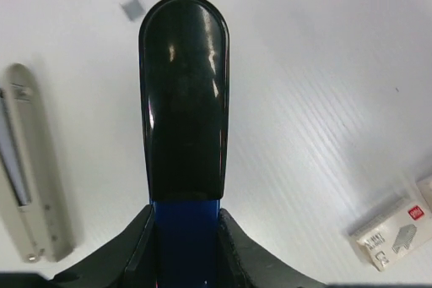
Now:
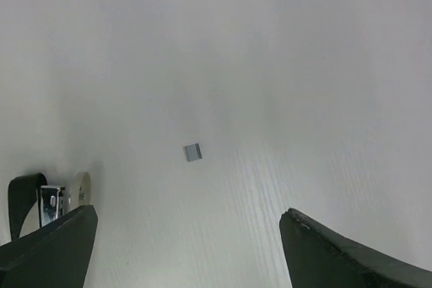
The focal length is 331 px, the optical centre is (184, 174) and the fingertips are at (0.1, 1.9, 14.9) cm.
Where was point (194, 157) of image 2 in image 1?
[135, 15]
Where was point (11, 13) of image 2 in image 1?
out of view
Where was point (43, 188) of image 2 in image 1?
out of view
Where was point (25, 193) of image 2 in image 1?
out of view
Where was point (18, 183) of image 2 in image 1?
out of view
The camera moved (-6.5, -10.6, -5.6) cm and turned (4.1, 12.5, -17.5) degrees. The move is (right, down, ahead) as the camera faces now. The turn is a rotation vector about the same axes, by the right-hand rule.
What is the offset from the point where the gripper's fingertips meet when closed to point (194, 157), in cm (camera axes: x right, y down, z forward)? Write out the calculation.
Same point in image 1: (135, 15)
Lens distortion: small
With the camera's turn undone = (135, 15) rotated by (-4.1, -12.5, 17.5) degrees = (110, 19)
Parallax in y = 19 − 157 = -138 px
Pixels from centre = 19 − 174 = -155 px
Depth = (focal length × move down − pixels from centre × move ahead) / parallax = (331 × (-10.6) − (-155) × (-5.6)) / (-138) = (-3508.6 − 868) / (-138) = -4376.6 / (-138) = 31.7 cm
Right of the camera = (x − centre x) × depth / focal length = (194 − 184) × 31.7 / 331 = 1.0 cm
Down from the camera = (y − centre y) × depth / focal length = (157 − 174) × 31.7 / 331 = -1.6 cm
Offset = (right, down, depth) − fingertips = (1.0, -1.6, 31.7) − (0.1, 1.9, 14.9) = (0.9, -3.5, 16.8) cm
Is that point where the fingertips would close? no
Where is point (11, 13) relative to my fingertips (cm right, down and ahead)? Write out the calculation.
Same point in image 1: out of view, so can't triangulate
Depth ≈ 28.9 cm
Right of the camera ≈ -15.3 cm
Down from the camera ≈ -14.3 cm
Offset = (right, down, depth) − fingertips = (-15.3, -14.3, 28.9) − (0.1, 1.9, 14.9) = (-15.4, -16.2, 14.0) cm
Is that point where the fingertips would close? no
